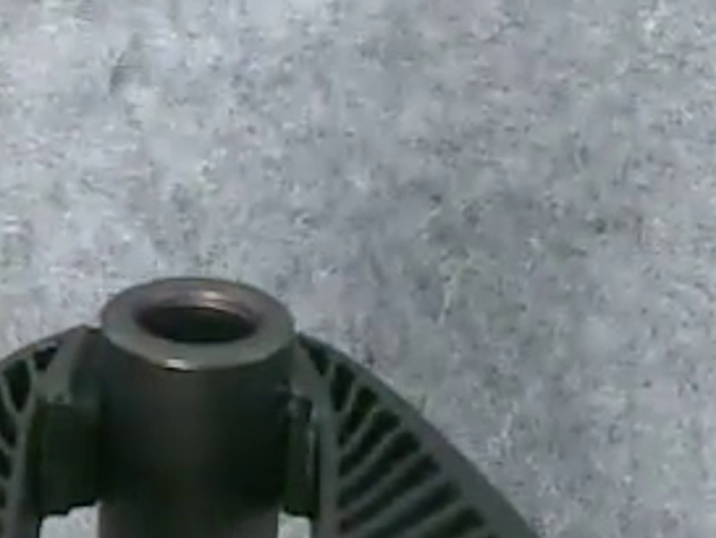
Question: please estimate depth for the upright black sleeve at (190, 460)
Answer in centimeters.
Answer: ~12.0 centimeters.

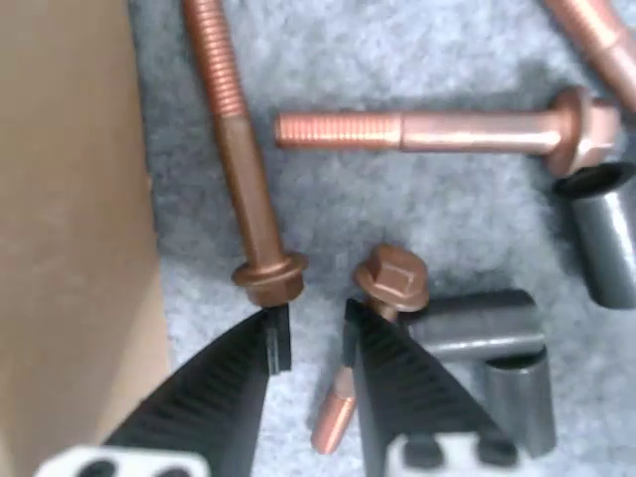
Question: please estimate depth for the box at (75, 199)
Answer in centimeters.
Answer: ~8.4 centimeters.

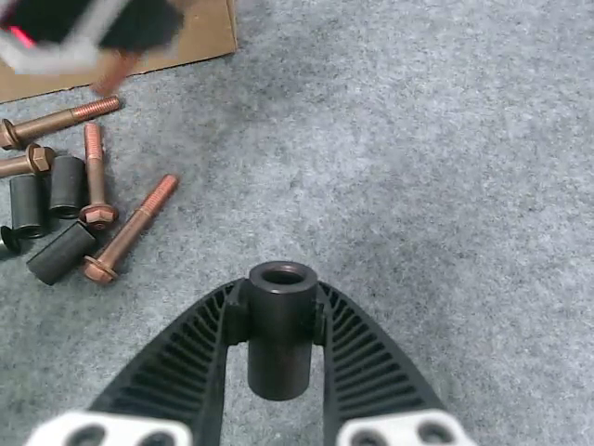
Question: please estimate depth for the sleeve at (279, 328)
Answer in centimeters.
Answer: ~11.5 centimeters.

